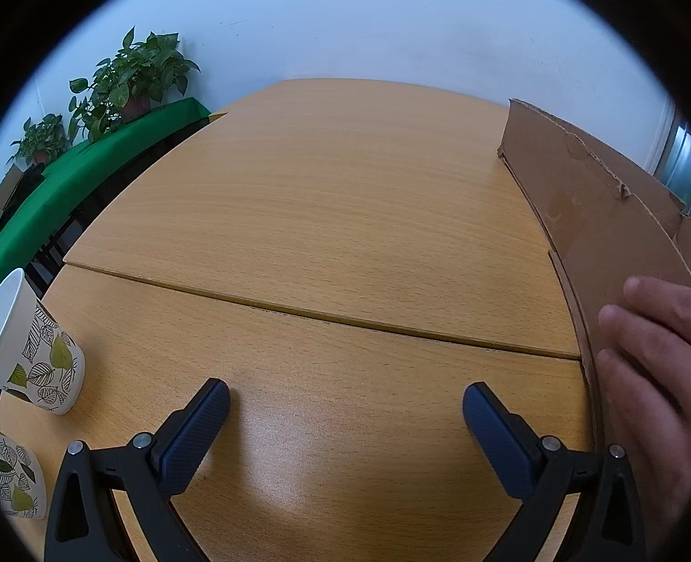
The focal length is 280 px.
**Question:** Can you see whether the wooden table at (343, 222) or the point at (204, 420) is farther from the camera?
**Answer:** wooden table at (343, 222)

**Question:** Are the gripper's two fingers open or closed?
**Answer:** Open

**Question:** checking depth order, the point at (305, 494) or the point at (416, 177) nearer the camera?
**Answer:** point at (305, 494)

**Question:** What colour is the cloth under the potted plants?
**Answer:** Green

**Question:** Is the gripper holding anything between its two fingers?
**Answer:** No, there is nothing between the gripper's fingers.

